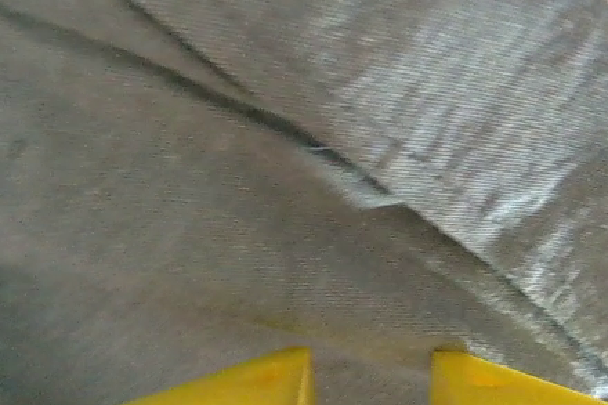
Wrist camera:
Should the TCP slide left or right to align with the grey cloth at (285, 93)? left
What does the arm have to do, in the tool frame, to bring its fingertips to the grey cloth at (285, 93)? left: 0.5 inches, up: 1.9 inches, forward: 0.3 inches
